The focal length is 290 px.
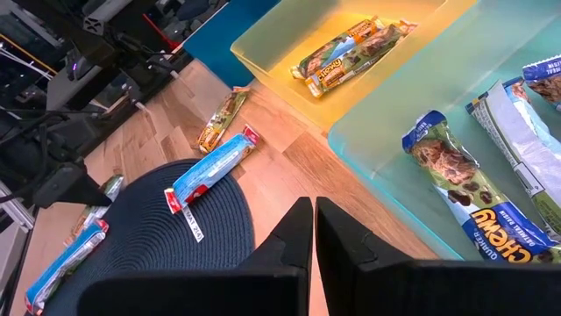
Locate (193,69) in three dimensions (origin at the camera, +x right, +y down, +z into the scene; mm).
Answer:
(-206, -197, 636)

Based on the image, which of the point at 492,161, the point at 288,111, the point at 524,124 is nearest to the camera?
the point at 524,124

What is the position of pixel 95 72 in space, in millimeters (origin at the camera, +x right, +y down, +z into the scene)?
(-617, -277, 917)

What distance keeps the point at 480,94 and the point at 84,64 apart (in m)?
1.077

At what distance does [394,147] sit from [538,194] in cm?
10.2

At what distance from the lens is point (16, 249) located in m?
0.531

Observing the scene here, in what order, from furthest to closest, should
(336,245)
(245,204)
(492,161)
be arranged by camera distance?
(245,204)
(492,161)
(336,245)

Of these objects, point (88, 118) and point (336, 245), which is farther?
point (88, 118)

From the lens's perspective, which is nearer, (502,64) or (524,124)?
(524,124)

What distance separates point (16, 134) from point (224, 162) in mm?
255

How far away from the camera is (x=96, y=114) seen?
0.683m

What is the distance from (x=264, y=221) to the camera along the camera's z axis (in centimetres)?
27.9

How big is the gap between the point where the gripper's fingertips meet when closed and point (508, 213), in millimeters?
130

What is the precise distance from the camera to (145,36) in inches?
38.99

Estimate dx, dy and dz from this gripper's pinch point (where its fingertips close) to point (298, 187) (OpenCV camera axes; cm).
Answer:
(0.3, 1.1, 17.4)

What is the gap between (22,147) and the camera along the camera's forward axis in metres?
0.343

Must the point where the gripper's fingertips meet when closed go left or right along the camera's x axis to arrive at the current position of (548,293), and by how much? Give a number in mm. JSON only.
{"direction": "right", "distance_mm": 22}

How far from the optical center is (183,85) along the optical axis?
0.610 metres

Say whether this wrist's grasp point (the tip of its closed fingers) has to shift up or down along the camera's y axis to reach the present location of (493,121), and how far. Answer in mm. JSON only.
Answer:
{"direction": "up", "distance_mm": 43}

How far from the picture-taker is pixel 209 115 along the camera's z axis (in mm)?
468

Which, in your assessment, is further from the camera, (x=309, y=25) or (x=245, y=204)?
(x=309, y=25)

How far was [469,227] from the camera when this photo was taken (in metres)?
0.172

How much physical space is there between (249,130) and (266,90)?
0.088 metres

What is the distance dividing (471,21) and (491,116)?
8.4cm

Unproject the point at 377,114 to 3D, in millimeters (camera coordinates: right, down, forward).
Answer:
(73, -33, 222)

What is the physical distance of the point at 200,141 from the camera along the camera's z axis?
15.77 inches

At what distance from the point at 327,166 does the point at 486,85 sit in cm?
15.4
